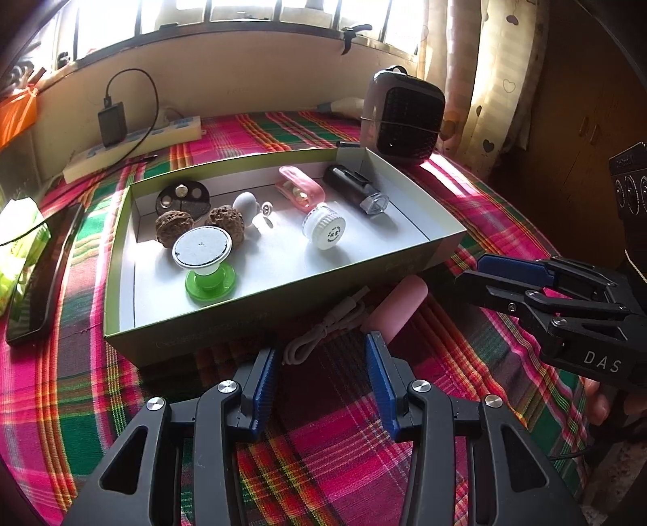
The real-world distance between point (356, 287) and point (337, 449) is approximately 8.9 cm.
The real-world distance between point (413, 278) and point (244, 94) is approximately 49.5 cm.
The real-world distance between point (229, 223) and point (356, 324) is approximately 10.0 cm.
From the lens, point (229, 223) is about 14.8 cm away.
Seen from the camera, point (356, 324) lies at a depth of 14.4 cm.
